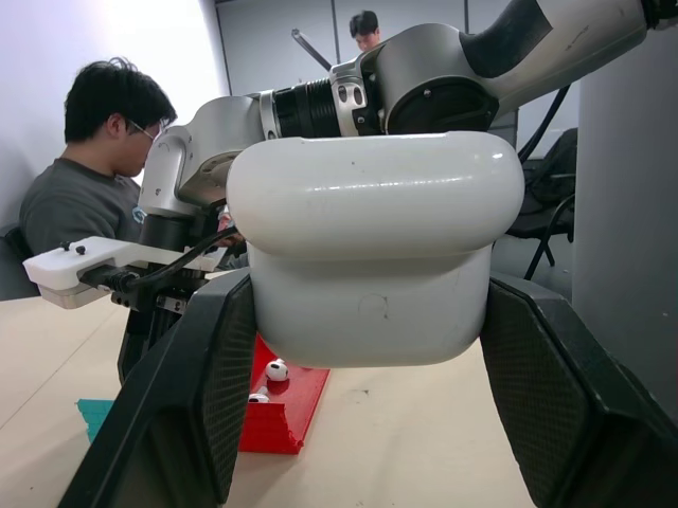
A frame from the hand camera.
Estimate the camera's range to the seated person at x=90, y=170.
Around 91.0 centimetres
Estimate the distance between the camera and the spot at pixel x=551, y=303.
Around 7.4 centimetres
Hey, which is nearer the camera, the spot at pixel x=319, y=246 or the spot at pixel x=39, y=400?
The spot at pixel x=319, y=246
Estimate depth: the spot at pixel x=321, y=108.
Around 26.8 centimetres
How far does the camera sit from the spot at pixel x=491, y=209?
Around 7.3 centimetres
